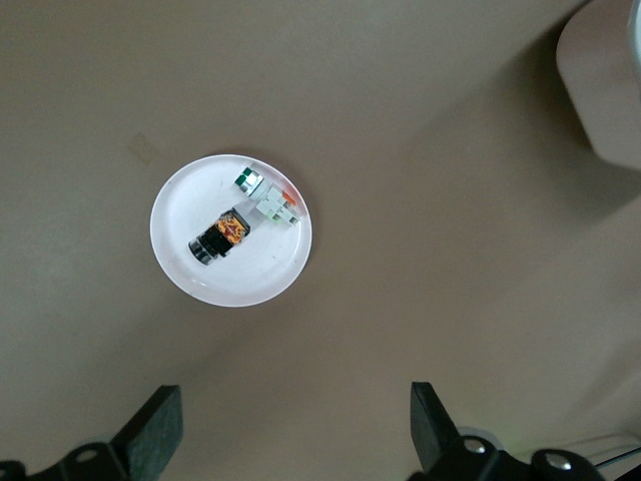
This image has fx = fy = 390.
Right now, the switch located at (219, 236) is 31.0cm from the gripper tips.
Along where the gripper points, the separation between its tips and the plate located at (255, 280) is 32.9cm.
Aligning the TCP with the box located at (605, 79) requires a shift to the right.
To reach the plate located at (255, 280), the hand has to go left.
Judging by the wrist camera, the tool tip reaches alignment with the box located at (605, 79) by moving up.
Measured along the approach axis, the fingertips are short of the box located at (605, 79) by 22.9cm.
